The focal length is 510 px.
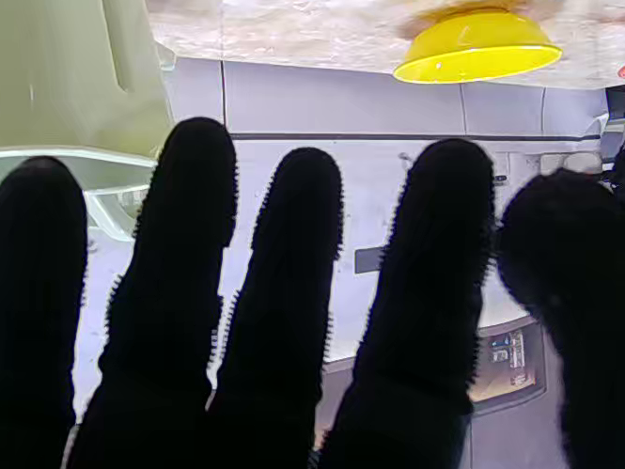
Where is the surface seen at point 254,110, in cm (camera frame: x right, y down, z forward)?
(-7.9, -16.6, 67.0)

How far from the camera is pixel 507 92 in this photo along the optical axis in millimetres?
991

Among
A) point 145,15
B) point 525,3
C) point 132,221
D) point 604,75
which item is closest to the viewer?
point 145,15

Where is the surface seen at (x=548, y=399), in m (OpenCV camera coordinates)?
(0.455, 0.322, 1.117)

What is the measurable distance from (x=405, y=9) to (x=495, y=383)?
765 millimetres

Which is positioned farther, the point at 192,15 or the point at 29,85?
the point at 192,15

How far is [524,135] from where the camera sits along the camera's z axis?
3.367 feet

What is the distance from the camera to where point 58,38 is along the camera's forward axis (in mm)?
166

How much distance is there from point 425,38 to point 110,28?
1.274 ft

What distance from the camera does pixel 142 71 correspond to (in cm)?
21.6

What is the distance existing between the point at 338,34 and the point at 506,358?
733 mm

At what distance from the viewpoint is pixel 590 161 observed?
1.161 m

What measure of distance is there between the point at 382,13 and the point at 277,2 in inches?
4.45

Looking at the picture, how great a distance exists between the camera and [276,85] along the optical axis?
688mm

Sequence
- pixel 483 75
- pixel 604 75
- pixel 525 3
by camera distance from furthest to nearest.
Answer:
pixel 604 75 > pixel 483 75 > pixel 525 3

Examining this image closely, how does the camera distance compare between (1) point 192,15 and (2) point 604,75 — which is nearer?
(1) point 192,15

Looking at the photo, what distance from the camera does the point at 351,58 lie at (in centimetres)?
67.2

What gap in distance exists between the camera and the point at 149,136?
20.4cm

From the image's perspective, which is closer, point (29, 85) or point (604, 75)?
point (29, 85)

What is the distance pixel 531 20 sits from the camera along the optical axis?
1.665 feet

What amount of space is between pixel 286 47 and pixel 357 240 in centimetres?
32.1

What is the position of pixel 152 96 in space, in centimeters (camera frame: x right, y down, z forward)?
(-7.2, -6.2, 21.9)

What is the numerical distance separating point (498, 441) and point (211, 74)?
822 mm
